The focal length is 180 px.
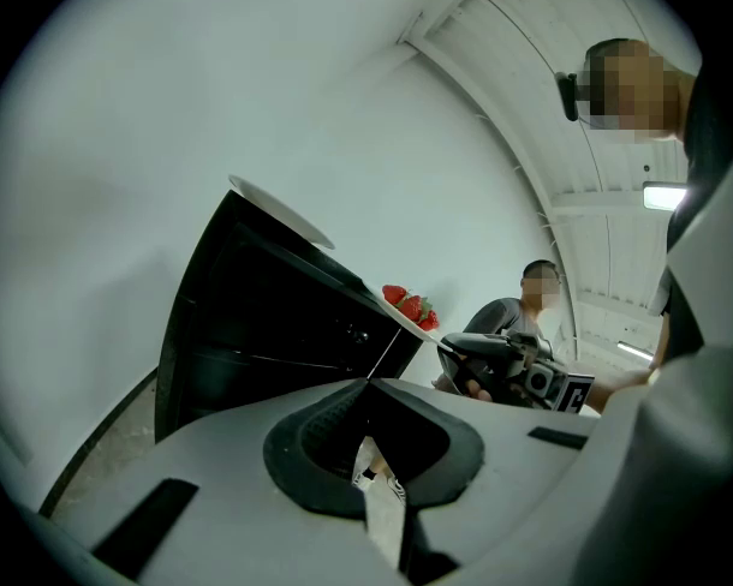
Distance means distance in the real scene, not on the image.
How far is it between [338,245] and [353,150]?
1.738 feet

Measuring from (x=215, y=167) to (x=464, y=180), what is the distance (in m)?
1.447

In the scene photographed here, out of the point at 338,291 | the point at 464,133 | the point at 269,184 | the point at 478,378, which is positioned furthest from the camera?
the point at 464,133

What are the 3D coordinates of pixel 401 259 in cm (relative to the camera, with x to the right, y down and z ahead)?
(20.8, -19.4, 103.9)

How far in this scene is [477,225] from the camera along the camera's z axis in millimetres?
1169

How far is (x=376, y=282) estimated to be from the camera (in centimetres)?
102.3

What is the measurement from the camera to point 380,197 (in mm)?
919

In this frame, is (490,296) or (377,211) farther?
(490,296)

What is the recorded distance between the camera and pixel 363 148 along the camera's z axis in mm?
828

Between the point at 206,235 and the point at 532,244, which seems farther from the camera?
the point at 532,244

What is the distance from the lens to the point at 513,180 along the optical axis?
122.3 cm

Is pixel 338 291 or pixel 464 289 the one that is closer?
pixel 338 291

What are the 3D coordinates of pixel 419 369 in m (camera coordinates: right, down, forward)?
(0.390, 0.561, 1.245)

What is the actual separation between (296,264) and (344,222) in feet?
2.526

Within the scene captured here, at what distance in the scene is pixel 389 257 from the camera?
101.4 cm

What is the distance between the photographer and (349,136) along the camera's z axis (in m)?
0.788

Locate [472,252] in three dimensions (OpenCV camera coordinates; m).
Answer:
(0.778, -0.293, 1.198)

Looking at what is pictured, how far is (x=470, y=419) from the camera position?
2.32 inches

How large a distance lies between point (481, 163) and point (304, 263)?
1.625m

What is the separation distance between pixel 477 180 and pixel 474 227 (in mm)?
374

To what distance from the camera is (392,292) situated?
245 millimetres

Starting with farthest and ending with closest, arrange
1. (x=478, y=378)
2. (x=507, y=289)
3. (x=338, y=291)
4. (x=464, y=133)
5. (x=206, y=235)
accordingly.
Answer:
(x=507, y=289) → (x=464, y=133) → (x=338, y=291) → (x=478, y=378) → (x=206, y=235)

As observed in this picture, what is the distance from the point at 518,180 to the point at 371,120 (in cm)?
148.1
